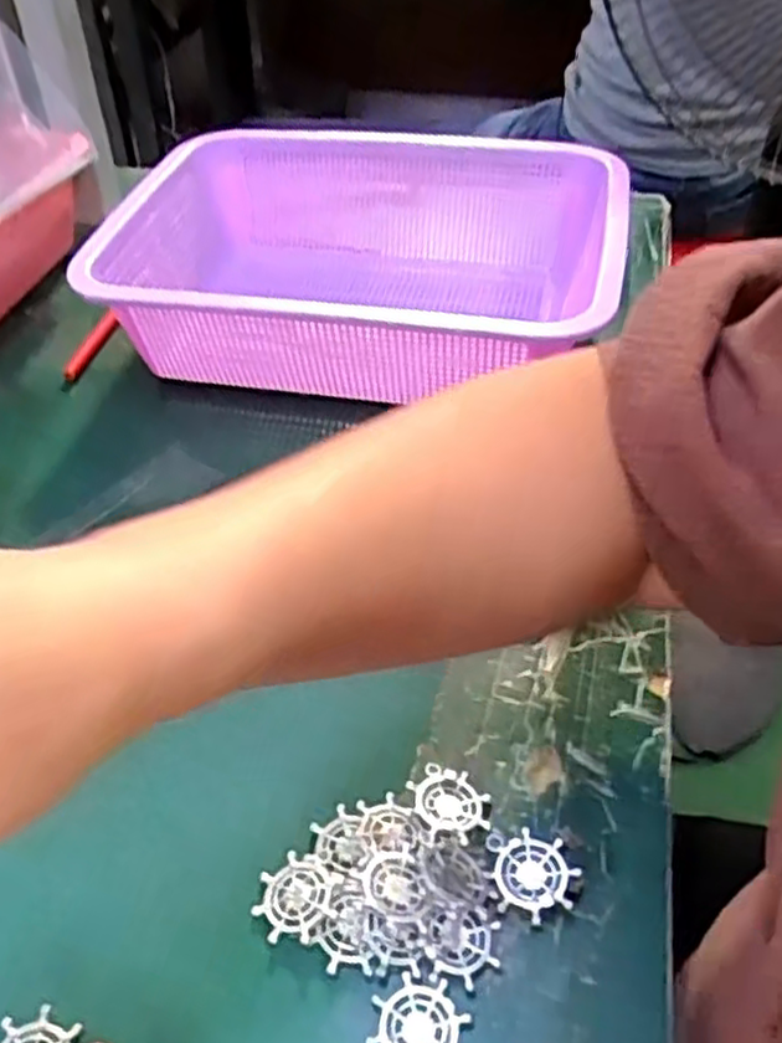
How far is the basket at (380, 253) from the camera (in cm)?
53.8
